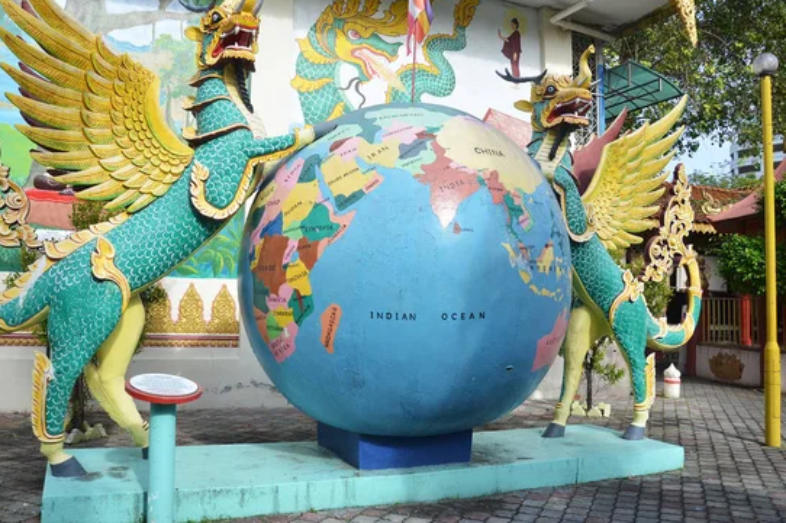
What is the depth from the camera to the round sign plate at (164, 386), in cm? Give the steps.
Edges: (129, 381), (198, 388)
Real size across the line of sight ≈ 39.1 cm
Size in pixels = √((198 − 129)² + (388 − 381)²) = 69 px
Focal length ≈ 710 px
Depth = focal length × real size / size in pixels = 710 × 39.1 / 69 = 402.3 cm
